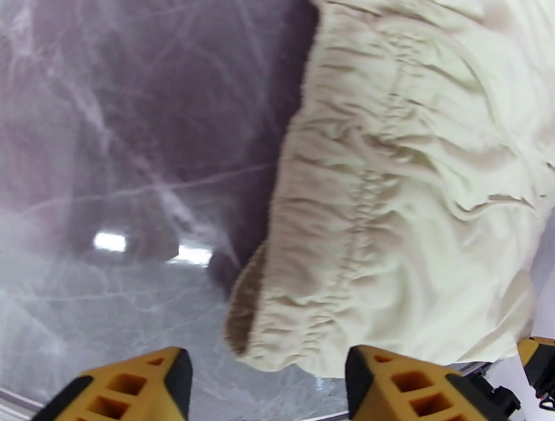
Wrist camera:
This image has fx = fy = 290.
| left/right shift for the cream garment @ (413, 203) (centimetres; use signs: + is left) | -7 |
| approach-axis distance from the jaw tips to the cream garment (centimetres) | 7 |
| tool-frame up/down offset to the cream garment (centimetres; use signs: + is down) | -3 |
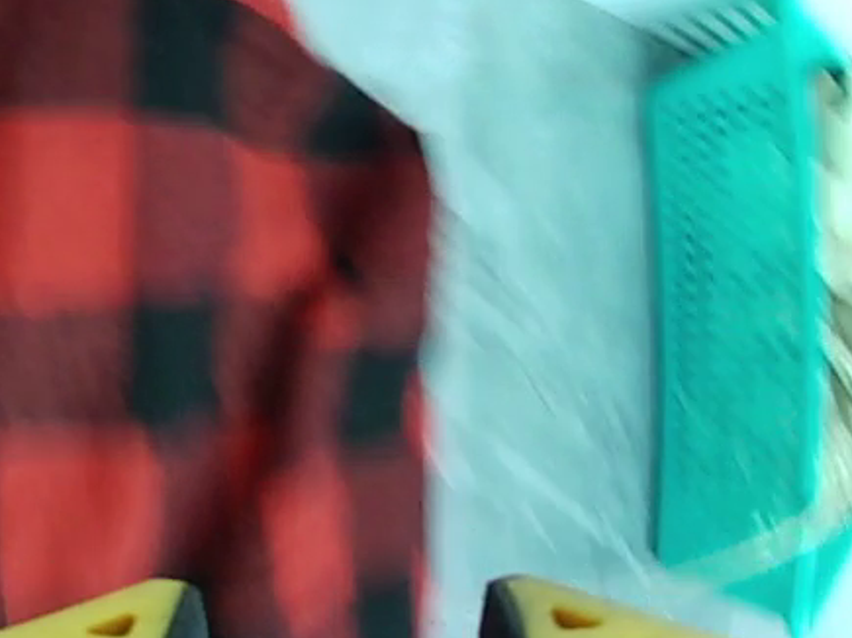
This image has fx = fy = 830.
| left/right shift for the teal basket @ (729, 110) (centimetres; count left as positive) | -20 |
| approach-axis distance from the jaw tips to the teal basket (centimetres) | 31 |
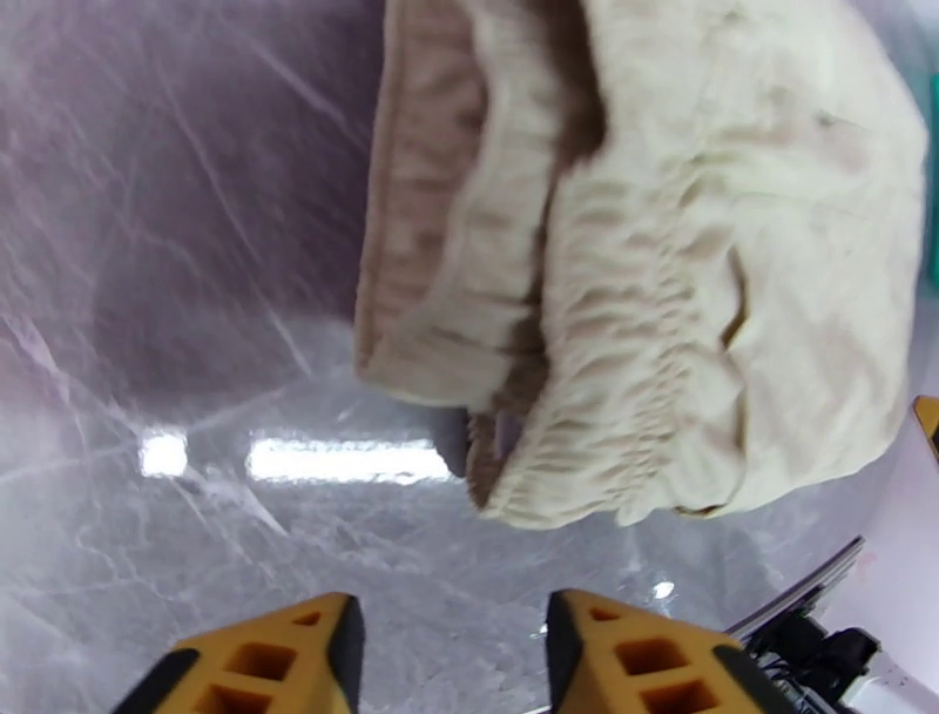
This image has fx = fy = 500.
| left/right shift for the cream garment @ (728, 276) (centimetres; use signs: + is left) | -7 |
| approach-axis distance from the jaw tips to the cream garment @ (728, 276) (centimetres) | 6 |
